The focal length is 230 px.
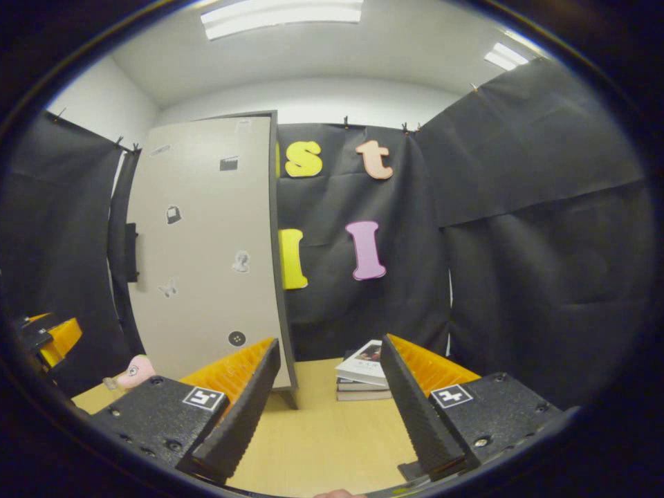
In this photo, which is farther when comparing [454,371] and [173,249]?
[173,249]

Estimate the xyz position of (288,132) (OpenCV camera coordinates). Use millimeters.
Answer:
(-229, -724, 1030)

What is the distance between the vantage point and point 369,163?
1.014 metres

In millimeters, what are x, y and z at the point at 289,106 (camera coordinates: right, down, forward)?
(-251, -999, 1067)

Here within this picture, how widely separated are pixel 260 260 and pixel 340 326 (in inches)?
24.36

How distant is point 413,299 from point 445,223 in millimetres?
423

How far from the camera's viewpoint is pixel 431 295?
0.913m

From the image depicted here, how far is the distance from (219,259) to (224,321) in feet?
0.488

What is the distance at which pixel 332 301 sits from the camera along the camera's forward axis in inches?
35.94

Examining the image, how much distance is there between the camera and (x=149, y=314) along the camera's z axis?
0.338 metres

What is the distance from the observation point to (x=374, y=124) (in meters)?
1.078

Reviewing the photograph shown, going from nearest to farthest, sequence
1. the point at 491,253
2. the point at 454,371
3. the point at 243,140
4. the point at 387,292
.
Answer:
the point at 454,371, the point at 243,140, the point at 491,253, the point at 387,292

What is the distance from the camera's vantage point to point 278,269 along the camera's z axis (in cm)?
44.9

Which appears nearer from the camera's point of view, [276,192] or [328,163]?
[276,192]

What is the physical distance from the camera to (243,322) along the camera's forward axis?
409 millimetres

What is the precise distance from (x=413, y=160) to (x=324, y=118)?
577mm

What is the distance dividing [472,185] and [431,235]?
1.074ft

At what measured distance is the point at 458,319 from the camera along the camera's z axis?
836 millimetres

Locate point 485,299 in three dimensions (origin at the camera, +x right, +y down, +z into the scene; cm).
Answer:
(61.3, 22.1, 70.2)

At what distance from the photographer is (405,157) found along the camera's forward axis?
1.012 meters

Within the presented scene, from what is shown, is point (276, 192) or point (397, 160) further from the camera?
point (397, 160)

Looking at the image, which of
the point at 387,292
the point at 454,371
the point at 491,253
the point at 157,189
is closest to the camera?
the point at 454,371

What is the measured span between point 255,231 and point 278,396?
1.851 ft
